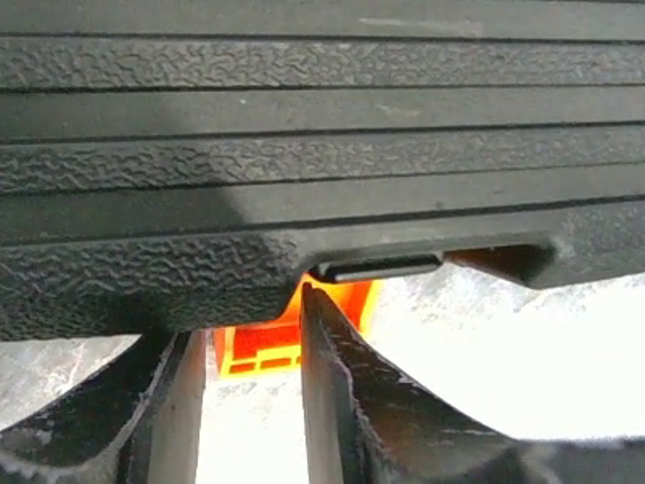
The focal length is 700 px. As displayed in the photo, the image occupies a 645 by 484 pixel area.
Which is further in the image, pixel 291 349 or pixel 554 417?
pixel 554 417

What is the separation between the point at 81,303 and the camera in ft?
0.290

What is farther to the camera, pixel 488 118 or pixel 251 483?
pixel 251 483

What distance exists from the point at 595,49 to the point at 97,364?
0.121m

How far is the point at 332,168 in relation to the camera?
0.097m

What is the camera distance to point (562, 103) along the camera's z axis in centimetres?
11.2

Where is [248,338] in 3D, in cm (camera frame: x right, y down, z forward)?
(-1.7, 2.2, 15.8)

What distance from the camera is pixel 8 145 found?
0.079 metres

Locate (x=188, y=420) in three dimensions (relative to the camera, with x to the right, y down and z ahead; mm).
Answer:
(-22, 29, 111)

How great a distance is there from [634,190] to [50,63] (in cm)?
9.6

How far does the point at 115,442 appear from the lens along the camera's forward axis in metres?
0.070

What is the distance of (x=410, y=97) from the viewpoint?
101 millimetres

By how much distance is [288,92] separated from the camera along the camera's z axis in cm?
9.3

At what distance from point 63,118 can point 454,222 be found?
0.191 ft

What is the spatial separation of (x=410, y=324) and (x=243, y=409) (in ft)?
0.163

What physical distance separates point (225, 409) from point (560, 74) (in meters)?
0.112

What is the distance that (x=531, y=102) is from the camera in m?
0.110

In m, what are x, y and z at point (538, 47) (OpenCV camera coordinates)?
(0.032, -0.029, 0.105)

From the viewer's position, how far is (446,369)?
0.651ft

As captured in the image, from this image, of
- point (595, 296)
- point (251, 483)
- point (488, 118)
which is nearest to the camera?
point (488, 118)

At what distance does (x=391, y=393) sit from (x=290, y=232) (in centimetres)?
2.5

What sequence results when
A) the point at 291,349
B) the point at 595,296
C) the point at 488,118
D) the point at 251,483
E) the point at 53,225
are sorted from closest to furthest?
the point at 53,225 → the point at 488,118 → the point at 291,349 → the point at 251,483 → the point at 595,296
